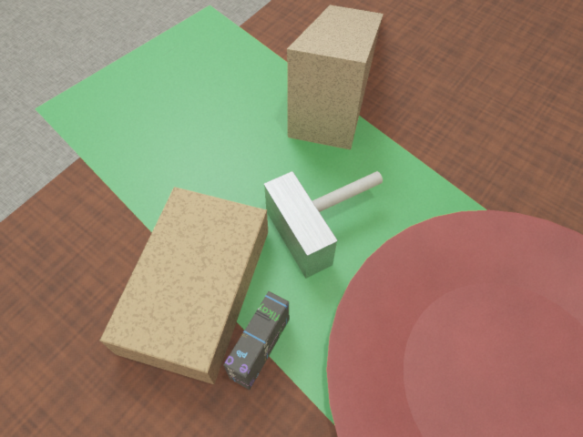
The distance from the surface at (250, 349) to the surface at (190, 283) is 6 cm.
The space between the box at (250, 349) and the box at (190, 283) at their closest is 1 cm.
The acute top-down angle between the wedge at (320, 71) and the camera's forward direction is 14°.
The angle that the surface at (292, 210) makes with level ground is 0°.
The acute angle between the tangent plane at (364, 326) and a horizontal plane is 20°.
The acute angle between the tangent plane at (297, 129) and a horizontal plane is 90°.
